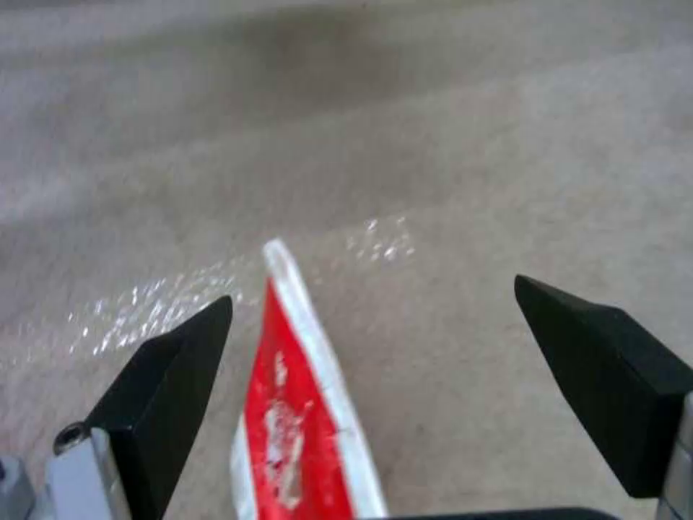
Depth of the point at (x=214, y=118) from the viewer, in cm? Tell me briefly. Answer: I'd estimate 40.8 cm.
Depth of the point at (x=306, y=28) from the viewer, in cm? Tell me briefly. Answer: I'd estimate 51.2 cm.
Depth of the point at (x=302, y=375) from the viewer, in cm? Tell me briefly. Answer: I'd estimate 19.2 cm.
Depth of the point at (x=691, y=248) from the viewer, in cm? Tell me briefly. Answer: I'd estimate 33.9 cm.
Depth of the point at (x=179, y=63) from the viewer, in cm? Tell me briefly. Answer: I'd estimate 45.7 cm.
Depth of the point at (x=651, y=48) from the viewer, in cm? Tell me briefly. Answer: I'd estimate 52.2 cm.
